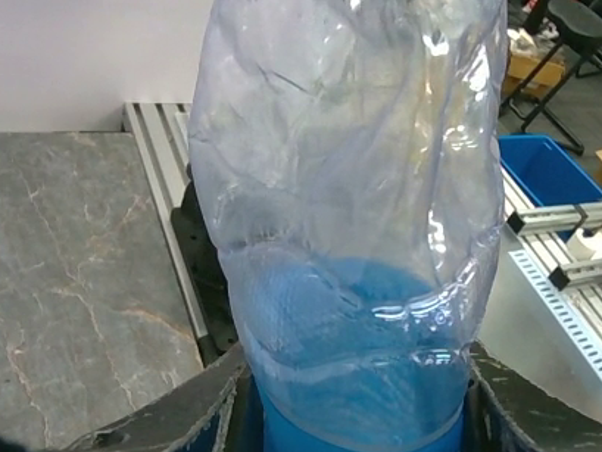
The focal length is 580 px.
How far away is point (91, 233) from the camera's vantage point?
25.29 inches

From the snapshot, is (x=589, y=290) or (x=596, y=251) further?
(x=596, y=251)

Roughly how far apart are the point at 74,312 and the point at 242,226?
0.522 m

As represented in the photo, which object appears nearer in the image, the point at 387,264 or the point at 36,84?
the point at 387,264

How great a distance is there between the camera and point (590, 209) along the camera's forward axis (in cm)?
92.2

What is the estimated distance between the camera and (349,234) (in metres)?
0.085

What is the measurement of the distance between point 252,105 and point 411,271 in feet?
0.117

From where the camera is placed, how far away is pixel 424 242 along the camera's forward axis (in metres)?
0.085

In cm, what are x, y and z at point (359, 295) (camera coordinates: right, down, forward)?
(0.9, 1.0, 8.5)

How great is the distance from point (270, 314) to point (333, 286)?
0.013 metres

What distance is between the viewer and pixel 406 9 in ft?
0.271

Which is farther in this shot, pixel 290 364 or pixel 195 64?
pixel 195 64

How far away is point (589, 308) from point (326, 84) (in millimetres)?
825

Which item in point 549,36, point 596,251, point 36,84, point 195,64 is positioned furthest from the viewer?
point 549,36

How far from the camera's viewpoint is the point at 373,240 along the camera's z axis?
84 millimetres

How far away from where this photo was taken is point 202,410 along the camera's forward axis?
0.084 meters

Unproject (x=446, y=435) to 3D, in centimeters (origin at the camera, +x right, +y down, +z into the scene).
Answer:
(2.3, 3.3, 8.8)

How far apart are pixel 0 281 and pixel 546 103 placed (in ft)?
10.390

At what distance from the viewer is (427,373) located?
0.282 ft

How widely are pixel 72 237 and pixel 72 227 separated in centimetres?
1.5

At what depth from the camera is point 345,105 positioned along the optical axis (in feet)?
0.276

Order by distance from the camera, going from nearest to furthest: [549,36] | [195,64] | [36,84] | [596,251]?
[36,84] → [195,64] → [596,251] → [549,36]

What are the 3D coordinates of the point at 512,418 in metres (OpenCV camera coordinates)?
(0.029, 0.026, 0.074)
